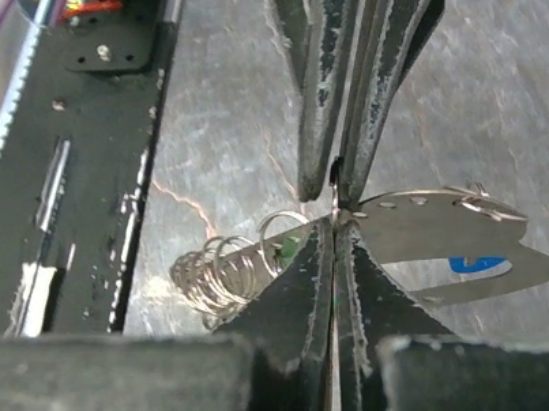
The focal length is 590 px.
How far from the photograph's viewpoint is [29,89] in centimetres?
48.1

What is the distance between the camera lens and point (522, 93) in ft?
1.286

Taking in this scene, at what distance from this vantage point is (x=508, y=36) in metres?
0.413

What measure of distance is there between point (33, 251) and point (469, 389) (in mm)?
425

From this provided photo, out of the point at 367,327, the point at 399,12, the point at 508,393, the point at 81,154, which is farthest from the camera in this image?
the point at 81,154

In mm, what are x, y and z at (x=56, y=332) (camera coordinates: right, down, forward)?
(-137, 80, 398)

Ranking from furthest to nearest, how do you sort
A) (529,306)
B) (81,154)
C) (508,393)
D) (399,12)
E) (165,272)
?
(81,154), (165,272), (529,306), (399,12), (508,393)

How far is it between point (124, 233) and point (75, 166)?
69 mm

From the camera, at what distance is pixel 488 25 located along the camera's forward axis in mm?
420

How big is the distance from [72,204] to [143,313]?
0.100 m

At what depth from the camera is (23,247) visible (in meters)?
0.423

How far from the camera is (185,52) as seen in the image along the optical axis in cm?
46.9

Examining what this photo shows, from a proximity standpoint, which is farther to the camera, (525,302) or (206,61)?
(206,61)

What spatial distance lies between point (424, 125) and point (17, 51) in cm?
34.1

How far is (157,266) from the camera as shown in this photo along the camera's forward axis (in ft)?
1.314

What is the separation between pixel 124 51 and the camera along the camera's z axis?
46.8 cm

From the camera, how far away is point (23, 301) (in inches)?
16.05

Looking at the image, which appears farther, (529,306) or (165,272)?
(165,272)

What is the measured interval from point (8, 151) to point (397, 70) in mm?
403

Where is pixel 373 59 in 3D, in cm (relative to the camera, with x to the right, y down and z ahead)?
(2.1, -3.1, 12.3)

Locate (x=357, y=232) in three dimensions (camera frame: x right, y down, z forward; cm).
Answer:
(2.0, 0.6, 13.8)

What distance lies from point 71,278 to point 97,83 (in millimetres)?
155

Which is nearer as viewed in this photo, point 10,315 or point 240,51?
point 10,315
